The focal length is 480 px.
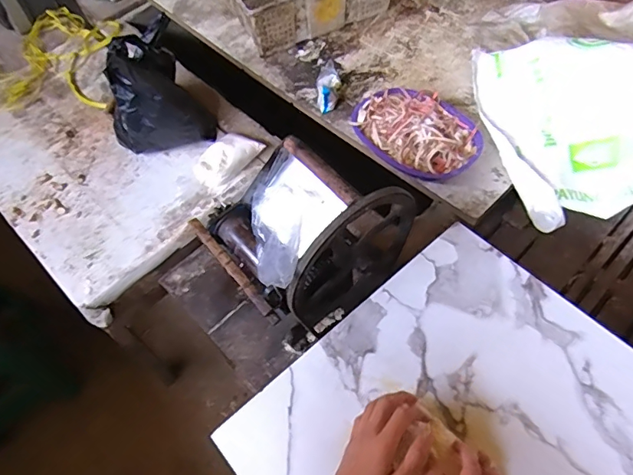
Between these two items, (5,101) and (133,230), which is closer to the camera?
(133,230)

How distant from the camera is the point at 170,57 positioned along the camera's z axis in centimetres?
121.9

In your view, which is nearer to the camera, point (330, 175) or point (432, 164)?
point (330, 175)

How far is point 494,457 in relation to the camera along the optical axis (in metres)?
0.592

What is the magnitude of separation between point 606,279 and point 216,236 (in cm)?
91.8

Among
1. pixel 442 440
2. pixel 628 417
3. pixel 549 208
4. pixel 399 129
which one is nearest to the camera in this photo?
pixel 442 440

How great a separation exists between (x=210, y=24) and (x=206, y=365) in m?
1.070

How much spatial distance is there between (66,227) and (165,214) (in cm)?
23.9

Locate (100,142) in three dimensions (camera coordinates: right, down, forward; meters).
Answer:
(-0.584, -0.255, 1.290)

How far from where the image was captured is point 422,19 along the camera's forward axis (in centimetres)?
143.4

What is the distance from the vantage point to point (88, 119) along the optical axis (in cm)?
136.4

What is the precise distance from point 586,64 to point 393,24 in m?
0.621

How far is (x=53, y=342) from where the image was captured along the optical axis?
4.908 ft

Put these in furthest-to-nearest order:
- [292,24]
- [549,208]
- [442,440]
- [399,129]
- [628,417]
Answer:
1. [292,24]
2. [399,129]
3. [549,208]
4. [628,417]
5. [442,440]

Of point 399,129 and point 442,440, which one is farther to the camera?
point 399,129

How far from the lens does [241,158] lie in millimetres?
1163

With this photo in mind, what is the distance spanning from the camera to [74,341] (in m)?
1.525

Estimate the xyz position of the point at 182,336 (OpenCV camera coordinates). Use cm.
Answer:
(-43.1, 32.0, 154.1)

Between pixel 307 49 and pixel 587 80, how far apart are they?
749 mm

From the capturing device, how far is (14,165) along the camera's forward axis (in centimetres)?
125.3

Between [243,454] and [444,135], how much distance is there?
2.486 feet

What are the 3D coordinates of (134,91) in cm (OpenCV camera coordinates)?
(-41.8, -33.6, 109.9)

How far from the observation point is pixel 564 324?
2.220ft
